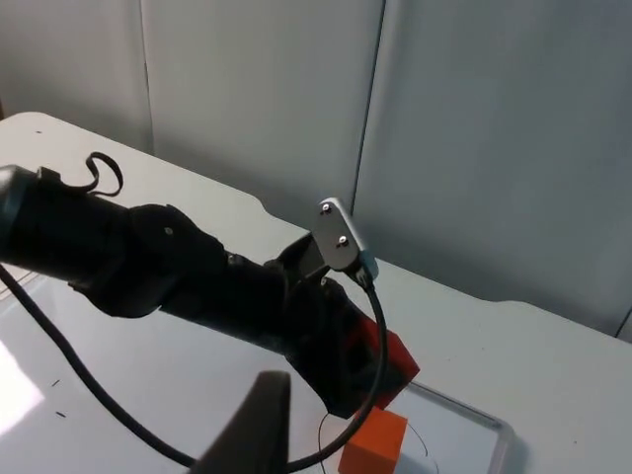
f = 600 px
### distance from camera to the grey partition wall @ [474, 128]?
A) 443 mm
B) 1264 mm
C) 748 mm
C

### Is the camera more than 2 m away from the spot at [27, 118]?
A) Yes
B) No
B

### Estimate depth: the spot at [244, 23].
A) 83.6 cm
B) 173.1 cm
A

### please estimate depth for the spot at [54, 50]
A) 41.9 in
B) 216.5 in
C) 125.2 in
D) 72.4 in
A

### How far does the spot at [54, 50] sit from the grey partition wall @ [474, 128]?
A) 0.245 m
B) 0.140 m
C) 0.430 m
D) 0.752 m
D

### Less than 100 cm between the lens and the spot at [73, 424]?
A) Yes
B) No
A

